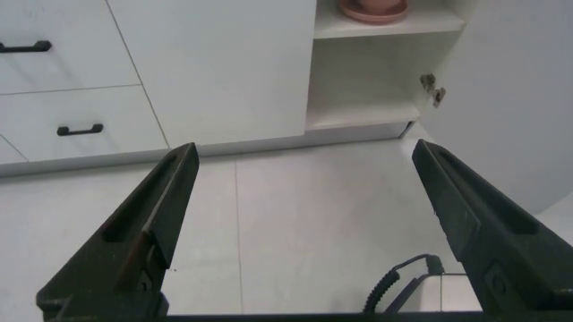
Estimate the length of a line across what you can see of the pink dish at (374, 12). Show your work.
True span ≈ 15.1 cm
Opposite edges: (342, 12), (406, 12)
Span in pixels = 406 - 342 = 64 px
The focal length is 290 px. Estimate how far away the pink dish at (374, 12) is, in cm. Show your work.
Distance from the camera = focal length × true span / span in pixels = 290 × 15.1 / 64 = 68.4 cm
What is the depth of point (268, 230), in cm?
78.8
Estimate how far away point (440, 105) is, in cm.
82.7
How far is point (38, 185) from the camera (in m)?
0.866
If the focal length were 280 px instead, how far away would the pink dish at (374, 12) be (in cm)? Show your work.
Distance from the camera = focal length × true span / span in pixels = 280 × 15.1 / 64 = 66.1 cm
